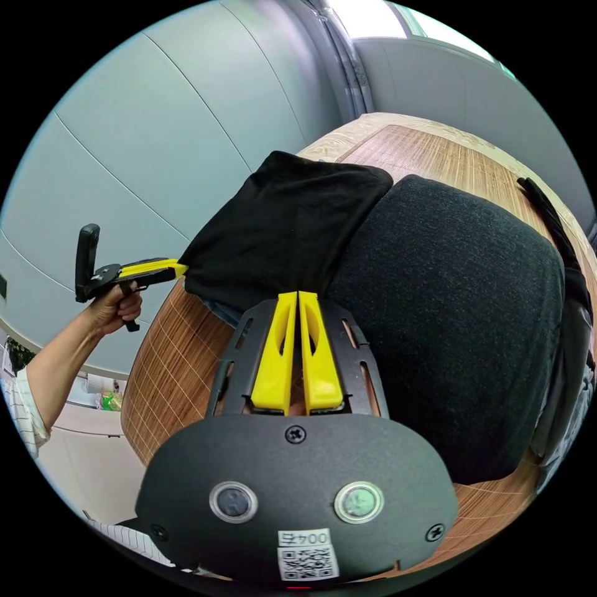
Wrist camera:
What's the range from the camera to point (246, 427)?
4.6 centimetres
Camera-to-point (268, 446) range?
4.2 centimetres
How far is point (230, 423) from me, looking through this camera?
4.7 centimetres
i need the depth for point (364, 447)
4.0 centimetres
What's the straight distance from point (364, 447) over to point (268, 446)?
2.9 centimetres
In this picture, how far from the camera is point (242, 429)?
4.6 centimetres
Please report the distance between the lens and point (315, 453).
4.0 centimetres
